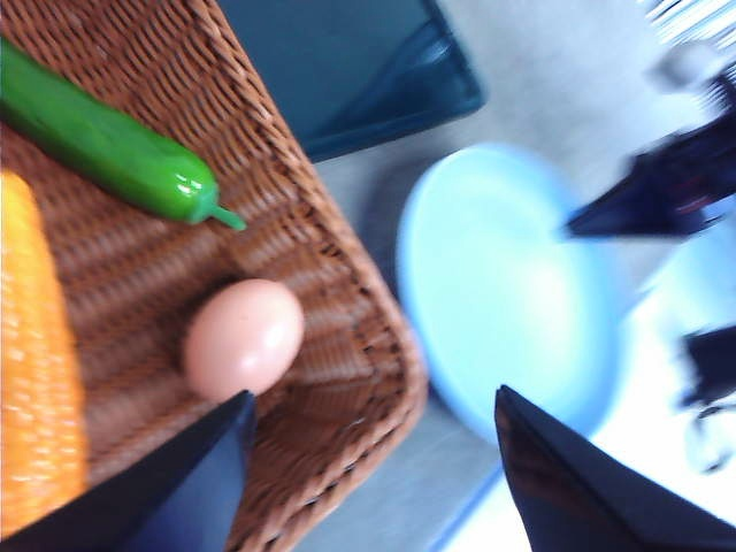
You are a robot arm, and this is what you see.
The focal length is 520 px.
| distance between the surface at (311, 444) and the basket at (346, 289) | 2.7 in |
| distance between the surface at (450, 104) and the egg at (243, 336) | 11.4 in |
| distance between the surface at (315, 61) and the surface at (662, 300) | 16.0 in |
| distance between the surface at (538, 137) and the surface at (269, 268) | 13.4 in |
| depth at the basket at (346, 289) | 9.5 in |
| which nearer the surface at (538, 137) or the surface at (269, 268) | The surface at (269, 268) |
